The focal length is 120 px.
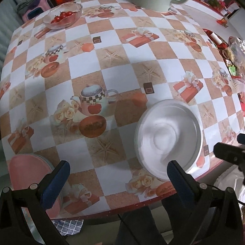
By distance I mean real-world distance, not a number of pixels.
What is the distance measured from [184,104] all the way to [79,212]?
30.1cm

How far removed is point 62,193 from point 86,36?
367 mm

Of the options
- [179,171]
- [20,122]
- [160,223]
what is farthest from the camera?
[160,223]

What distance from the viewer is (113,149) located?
0.205 meters

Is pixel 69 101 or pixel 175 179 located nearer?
pixel 175 179

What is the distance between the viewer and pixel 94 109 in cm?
20.8

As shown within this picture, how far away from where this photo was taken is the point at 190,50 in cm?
24.4

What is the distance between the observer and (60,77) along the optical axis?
208 mm

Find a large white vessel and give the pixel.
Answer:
(151, 4)

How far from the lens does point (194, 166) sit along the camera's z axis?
0.696 ft

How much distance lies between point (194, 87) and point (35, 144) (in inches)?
14.92

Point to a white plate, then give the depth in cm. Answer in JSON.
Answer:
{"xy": [168, 137], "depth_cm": 21.3}

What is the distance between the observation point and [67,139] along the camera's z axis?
0.199m

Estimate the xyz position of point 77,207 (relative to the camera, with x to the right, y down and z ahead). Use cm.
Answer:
(-9.4, 18.0, 18.5)

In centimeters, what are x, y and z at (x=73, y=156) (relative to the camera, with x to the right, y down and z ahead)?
(-9.2, 6.4, 19.7)

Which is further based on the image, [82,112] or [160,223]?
[160,223]

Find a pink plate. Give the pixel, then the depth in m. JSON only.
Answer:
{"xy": [26, 173], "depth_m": 0.177}

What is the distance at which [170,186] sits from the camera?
0.204m

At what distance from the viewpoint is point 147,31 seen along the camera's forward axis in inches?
9.32

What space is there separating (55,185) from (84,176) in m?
0.136
